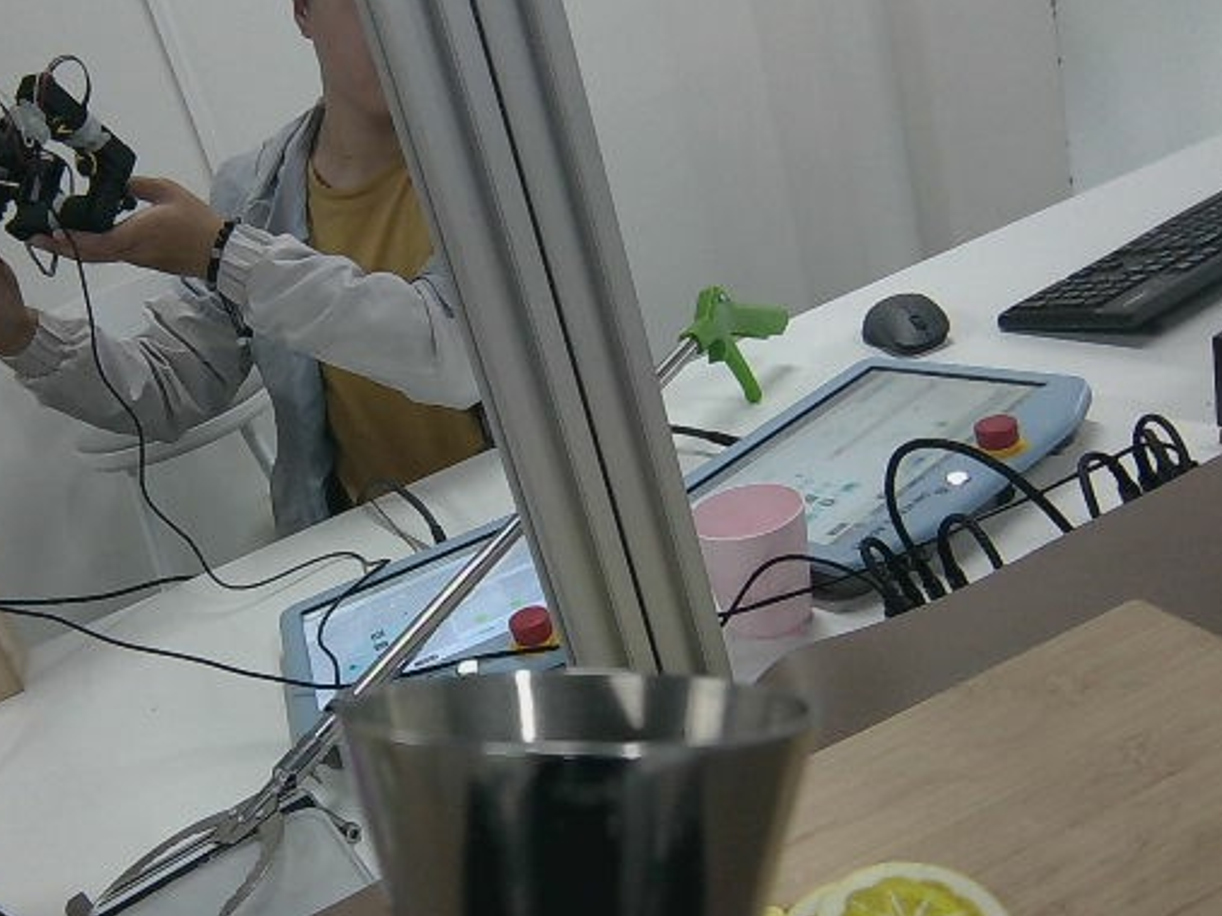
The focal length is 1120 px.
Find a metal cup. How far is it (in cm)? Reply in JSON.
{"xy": [577, 828], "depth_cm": 14.8}
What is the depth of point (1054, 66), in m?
1.988
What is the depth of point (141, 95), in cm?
211.6
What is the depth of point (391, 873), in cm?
16.7
